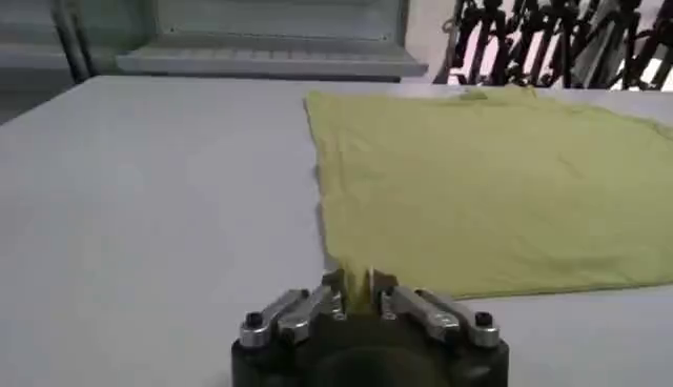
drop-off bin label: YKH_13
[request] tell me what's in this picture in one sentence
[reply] a robot gripper is holding the corner of a yellow-green piece of fabric spread on a white table, with some black stands in the background.
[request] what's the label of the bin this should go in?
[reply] the drop-off bin label is YKH_13.
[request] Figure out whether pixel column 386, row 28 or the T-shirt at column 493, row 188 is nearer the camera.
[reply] The T-shirt at column 493, row 188 is the nearer one.
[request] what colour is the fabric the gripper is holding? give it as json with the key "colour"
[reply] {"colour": "yellow-green"}
